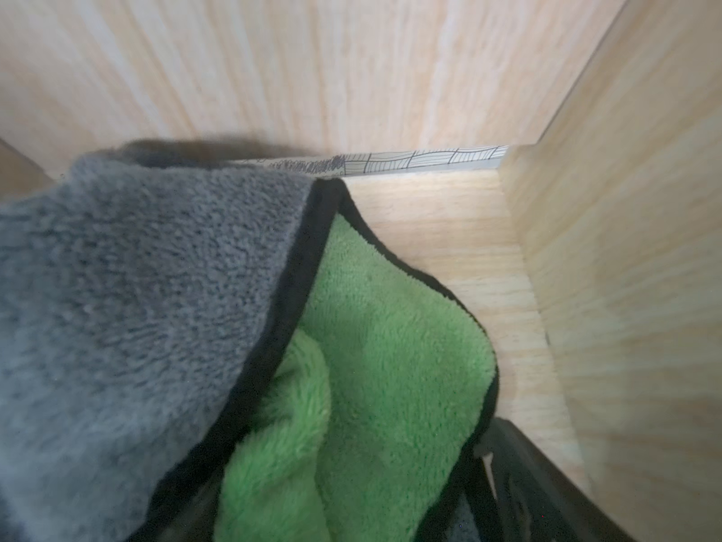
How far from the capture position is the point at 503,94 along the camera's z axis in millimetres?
102

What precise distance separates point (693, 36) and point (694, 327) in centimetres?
6.4

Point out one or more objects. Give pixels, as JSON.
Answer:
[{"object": "cloth", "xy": [105, 305]}]

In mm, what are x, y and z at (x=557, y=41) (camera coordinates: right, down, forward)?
(58, -63, 87)

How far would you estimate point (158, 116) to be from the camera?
0.328 ft

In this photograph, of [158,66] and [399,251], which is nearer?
[158,66]

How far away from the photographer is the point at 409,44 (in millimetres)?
84

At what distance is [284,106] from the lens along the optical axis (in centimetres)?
10.0

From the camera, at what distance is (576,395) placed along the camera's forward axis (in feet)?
0.381

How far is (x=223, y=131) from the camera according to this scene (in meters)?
0.107

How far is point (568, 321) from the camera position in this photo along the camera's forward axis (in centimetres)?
11.5

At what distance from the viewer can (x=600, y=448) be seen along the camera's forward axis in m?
0.108

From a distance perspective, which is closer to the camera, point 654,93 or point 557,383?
point 654,93

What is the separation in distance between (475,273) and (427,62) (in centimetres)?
7.9

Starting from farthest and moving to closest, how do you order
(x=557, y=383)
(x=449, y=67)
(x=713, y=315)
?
(x=557, y=383) → (x=449, y=67) → (x=713, y=315)

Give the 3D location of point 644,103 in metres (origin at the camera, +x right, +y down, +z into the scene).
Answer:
(0.076, -0.042, 0.078)

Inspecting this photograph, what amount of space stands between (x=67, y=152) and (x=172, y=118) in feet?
0.144

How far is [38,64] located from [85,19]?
0.87 inches
